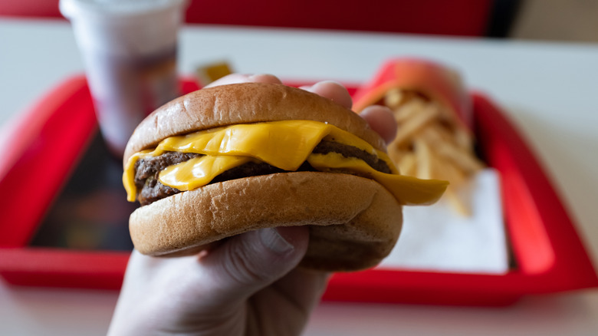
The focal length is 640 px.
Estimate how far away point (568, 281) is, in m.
0.367
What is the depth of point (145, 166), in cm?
25.0
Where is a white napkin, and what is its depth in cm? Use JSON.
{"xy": [455, 235], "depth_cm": 44.5}
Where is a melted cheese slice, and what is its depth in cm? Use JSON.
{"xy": [279, 155], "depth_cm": 22.7}
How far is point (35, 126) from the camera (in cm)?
49.0
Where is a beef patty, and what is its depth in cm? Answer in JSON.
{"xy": [242, 170], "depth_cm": 23.2}
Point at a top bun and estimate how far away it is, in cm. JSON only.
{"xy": [244, 113], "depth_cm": 23.0}
